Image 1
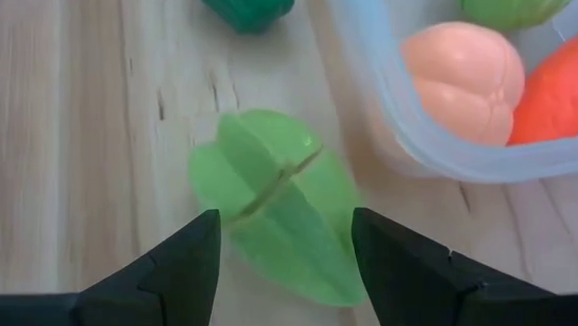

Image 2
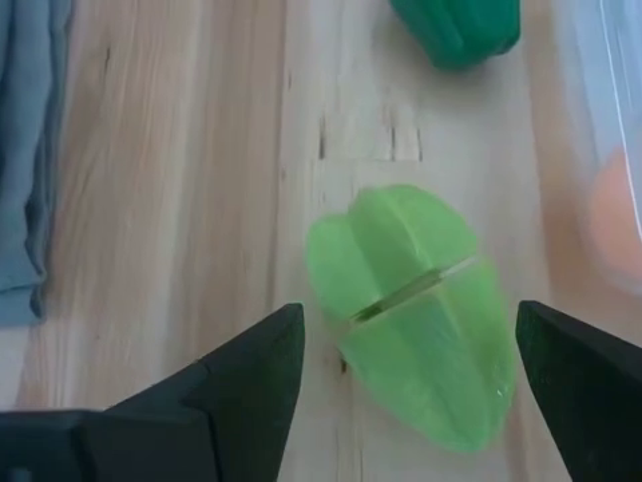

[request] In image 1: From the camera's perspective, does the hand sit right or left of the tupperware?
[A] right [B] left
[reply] B
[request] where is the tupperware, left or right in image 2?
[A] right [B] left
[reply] A
